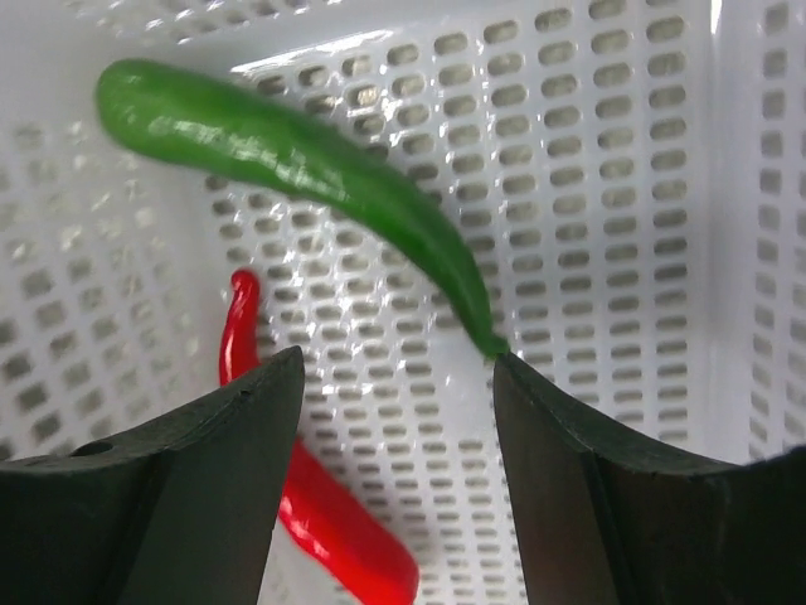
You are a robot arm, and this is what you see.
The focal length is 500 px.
How far the fingers are from the green pepper seen at 178,116?
=> 9.9 cm
how much left or right till im lined up with the red chili seen at 323,517
=> left: 3.1 cm
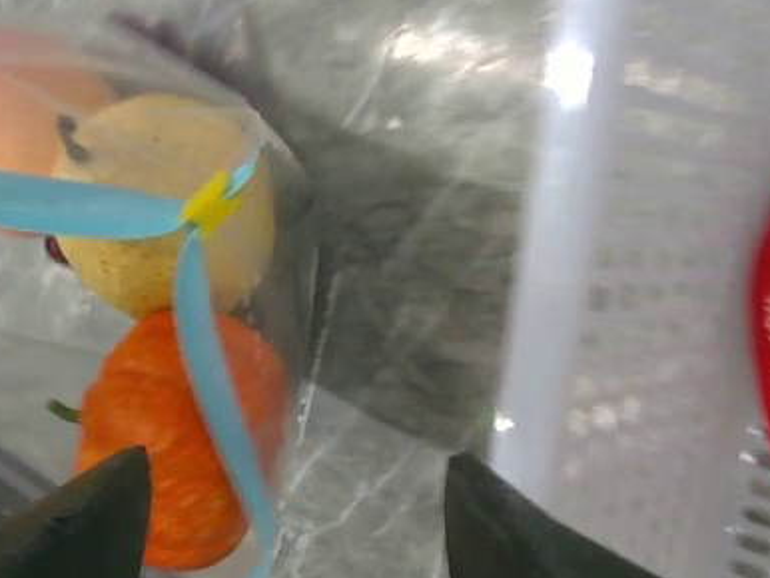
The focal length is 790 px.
How far the fingers are from the white basket seen at 719,16?
=> 15.2 cm
